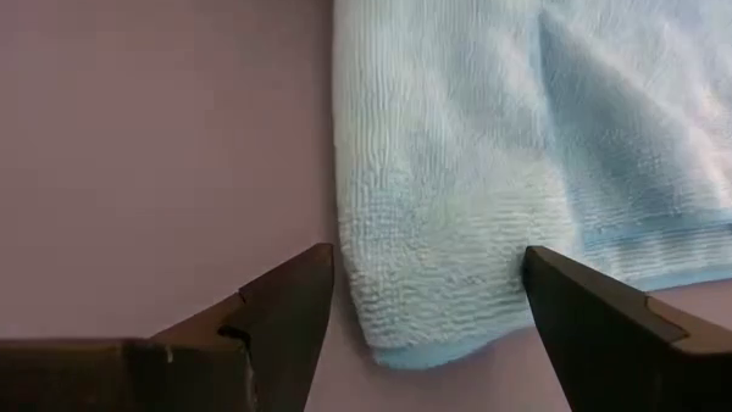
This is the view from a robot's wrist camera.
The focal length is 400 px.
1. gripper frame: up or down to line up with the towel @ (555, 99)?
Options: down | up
up
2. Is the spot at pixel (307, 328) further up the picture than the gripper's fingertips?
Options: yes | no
no
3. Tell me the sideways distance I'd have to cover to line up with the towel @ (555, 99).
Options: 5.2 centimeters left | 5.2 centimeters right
5.2 centimeters right
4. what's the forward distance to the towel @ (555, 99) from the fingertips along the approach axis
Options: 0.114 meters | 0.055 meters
0.055 meters
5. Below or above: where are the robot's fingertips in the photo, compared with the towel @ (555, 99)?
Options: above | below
below
